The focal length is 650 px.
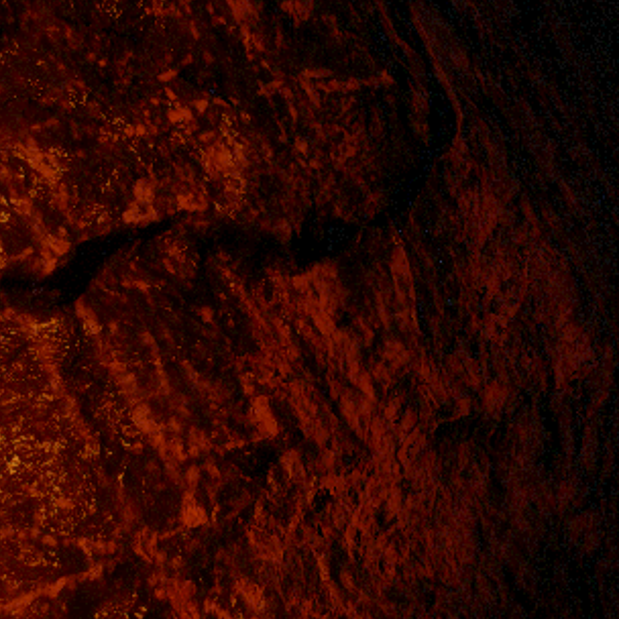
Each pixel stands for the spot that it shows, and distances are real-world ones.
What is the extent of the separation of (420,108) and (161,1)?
0.79m

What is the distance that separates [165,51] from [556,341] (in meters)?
1.44

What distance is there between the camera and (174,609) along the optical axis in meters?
1.25

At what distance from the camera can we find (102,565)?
3.98ft

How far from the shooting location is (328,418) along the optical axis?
1525 mm

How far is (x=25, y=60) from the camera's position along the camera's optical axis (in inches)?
50.6

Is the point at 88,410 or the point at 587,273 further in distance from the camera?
the point at 587,273

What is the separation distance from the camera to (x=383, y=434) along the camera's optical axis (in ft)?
5.36

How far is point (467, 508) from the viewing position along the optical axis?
5.90ft

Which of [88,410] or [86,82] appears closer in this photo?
[88,410]

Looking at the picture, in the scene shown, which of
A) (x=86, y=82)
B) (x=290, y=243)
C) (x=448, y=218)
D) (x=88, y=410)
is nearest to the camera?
(x=88, y=410)

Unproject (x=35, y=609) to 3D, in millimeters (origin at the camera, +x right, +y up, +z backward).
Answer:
(-497, -543, -1172)

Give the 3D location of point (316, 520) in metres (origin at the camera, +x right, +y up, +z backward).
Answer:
(0.01, -0.48, -1.49)

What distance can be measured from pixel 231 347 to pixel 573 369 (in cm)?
123

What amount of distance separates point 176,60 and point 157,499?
0.95m

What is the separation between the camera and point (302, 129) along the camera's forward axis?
156cm

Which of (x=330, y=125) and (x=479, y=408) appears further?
(x=479, y=408)

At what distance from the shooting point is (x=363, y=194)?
163 centimetres

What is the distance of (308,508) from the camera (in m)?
1.48

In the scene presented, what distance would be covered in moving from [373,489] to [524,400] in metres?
0.64

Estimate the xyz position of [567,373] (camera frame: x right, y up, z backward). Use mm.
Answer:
(807, -200, -2095)

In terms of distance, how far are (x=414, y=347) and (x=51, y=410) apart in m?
0.90

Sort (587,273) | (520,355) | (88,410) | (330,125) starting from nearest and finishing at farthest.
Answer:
(88,410) < (330,125) < (520,355) < (587,273)
